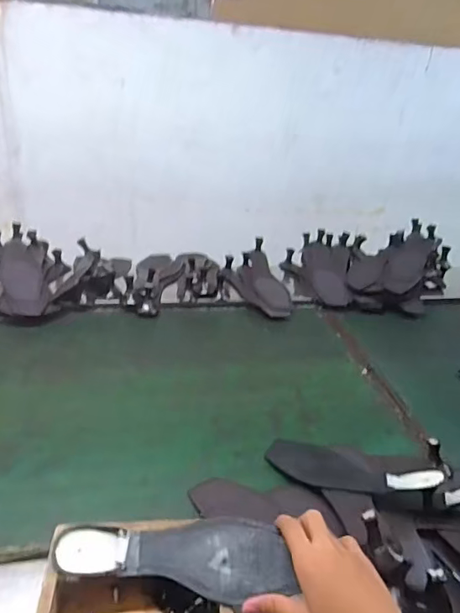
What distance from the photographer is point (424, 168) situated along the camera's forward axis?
88.06 inches

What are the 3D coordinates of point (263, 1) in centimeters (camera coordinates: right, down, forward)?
(17.0, -152.7, 245.8)

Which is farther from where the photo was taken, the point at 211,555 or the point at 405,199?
the point at 405,199

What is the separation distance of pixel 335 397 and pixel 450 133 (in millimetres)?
1802

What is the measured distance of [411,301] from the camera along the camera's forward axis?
47.46 inches

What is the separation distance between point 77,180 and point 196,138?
467 mm

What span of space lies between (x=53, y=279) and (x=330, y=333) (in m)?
0.643

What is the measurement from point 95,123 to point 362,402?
1.390m

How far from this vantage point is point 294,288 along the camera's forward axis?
1.330 m

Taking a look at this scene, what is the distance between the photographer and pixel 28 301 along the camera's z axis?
998 millimetres

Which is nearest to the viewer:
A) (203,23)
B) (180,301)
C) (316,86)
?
(180,301)

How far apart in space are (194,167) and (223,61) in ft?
1.234

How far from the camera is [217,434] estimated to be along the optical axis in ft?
2.457

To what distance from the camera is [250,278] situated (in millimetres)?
1185

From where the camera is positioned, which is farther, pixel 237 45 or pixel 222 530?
pixel 237 45

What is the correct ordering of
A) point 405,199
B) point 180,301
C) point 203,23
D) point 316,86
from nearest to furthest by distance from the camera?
point 180,301 → point 203,23 → point 316,86 → point 405,199

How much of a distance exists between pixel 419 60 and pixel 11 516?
2.013 meters

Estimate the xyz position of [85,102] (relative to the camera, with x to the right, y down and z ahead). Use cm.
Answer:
(-50.3, -70.8, 170.7)

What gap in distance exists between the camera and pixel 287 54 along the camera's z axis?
177.9 cm

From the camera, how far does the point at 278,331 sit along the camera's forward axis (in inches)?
41.06

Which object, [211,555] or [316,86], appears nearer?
[211,555]

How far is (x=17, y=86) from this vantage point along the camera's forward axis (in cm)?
164.6

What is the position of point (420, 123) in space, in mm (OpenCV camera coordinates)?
(815, -783, 2106)
